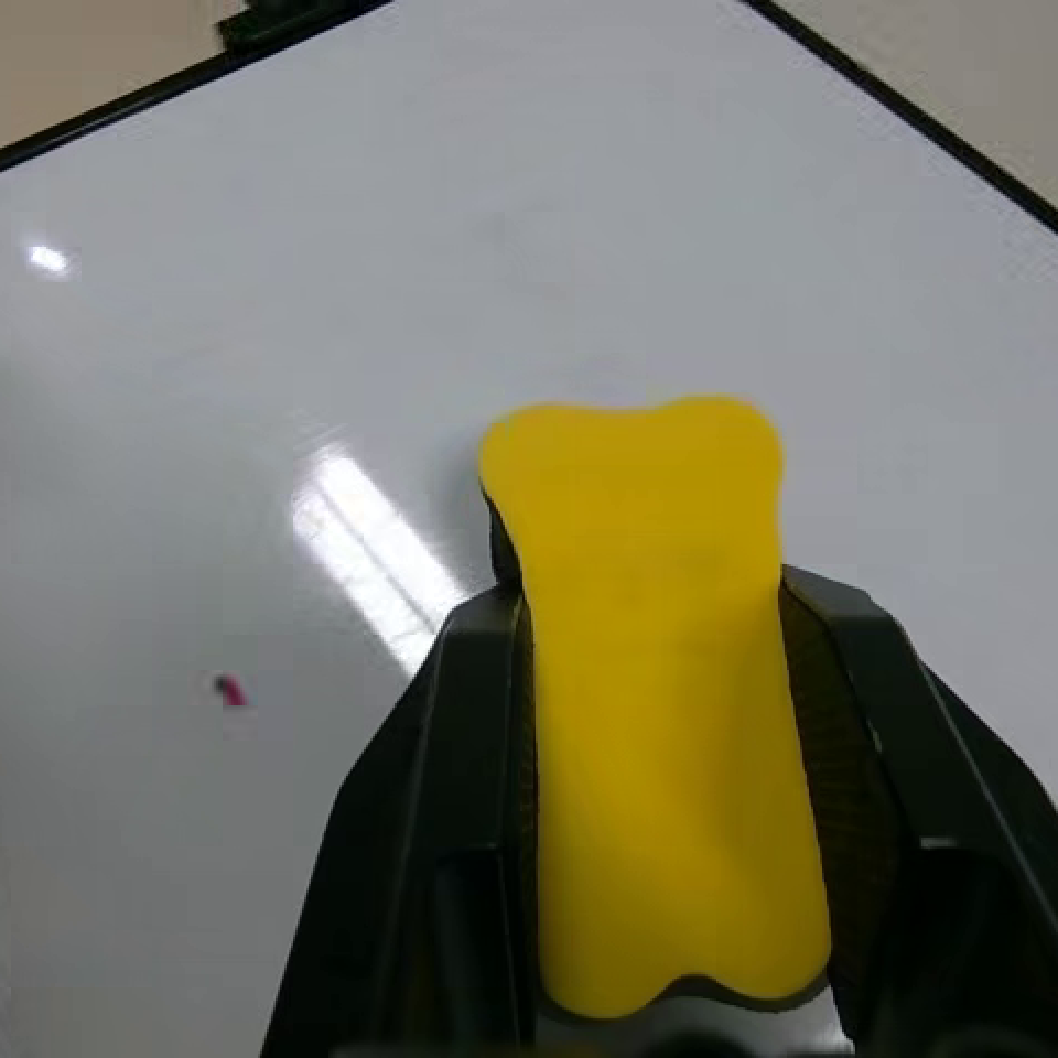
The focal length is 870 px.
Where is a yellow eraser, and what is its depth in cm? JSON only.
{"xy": [675, 827], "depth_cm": 8.2}
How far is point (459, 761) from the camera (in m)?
0.07
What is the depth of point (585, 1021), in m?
0.09
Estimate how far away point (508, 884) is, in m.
0.06
